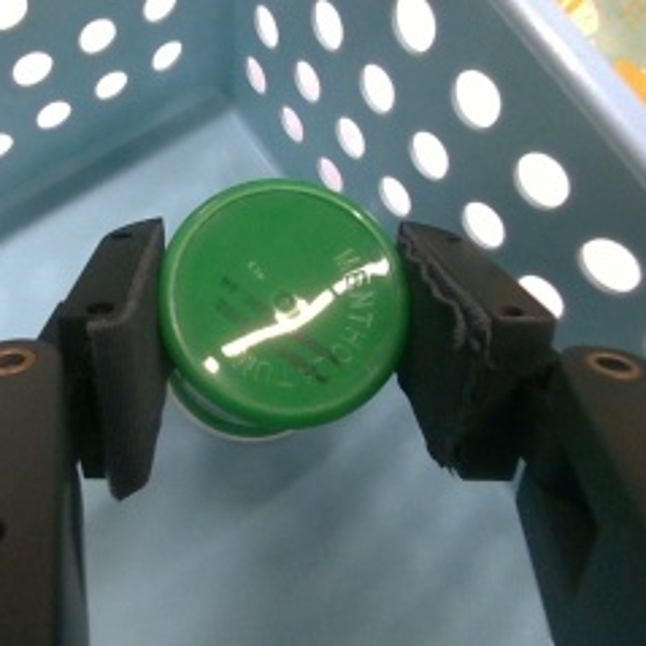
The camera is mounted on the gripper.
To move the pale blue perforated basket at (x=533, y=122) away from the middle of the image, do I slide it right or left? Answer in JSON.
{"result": "right"}
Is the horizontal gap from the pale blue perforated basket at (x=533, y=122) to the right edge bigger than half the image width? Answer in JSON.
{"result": "no"}
